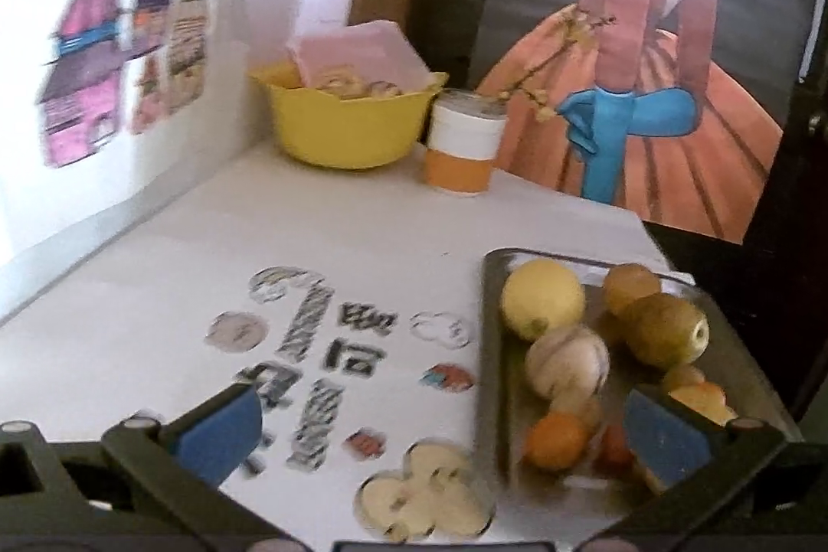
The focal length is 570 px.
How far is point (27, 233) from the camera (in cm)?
25.2
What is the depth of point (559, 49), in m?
0.889
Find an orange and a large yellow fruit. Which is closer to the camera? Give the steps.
Orange: pixel (559, 441), depth ≈ 25.8 cm
Large yellow fruit: pixel (542, 295), depth ≈ 35.3 cm
Depths: 25.8 < 35.3
Answer: orange
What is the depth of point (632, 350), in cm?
36.9
